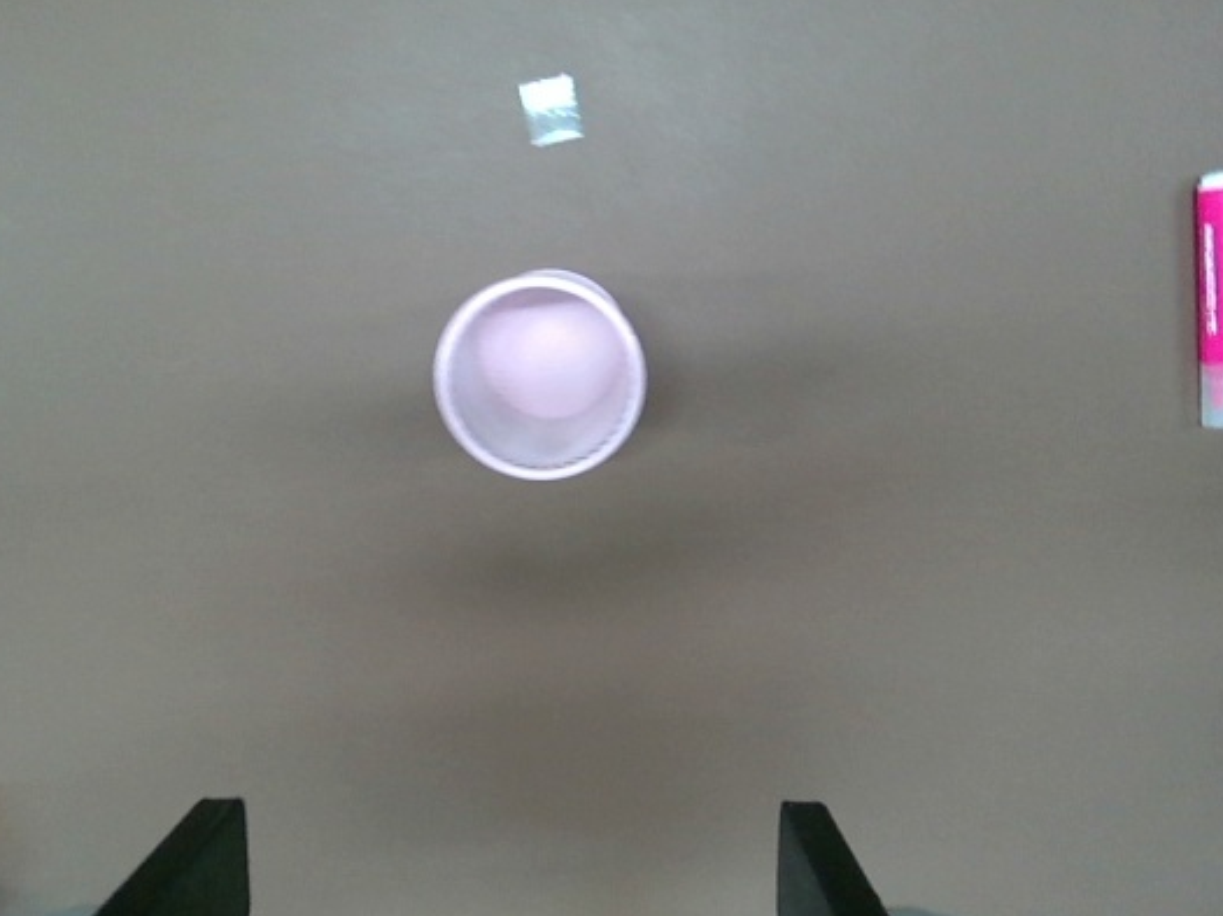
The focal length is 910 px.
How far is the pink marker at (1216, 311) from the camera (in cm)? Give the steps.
Physical span ≈ 13.3 cm
Edges: (1216, 173), (1216, 427)
Apparent span = 427 - 173 = 254 px
Depth = focal length * physical span / apparent span = 910 * 13.3 / 254 = 47.6 cm
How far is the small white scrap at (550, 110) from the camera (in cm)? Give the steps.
Physical span ≈ 3.0 cm
Edges: (544, 81), (558, 142)
Apparent span = sqrt((558 - 544)^2 + (142 - 81)^2) = 63 px
Depth = focal length * physical span / apparent span = 910 * 3.0 / 63 = 43.3 cm
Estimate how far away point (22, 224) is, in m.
0.469
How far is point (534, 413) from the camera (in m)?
0.493
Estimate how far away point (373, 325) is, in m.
0.481
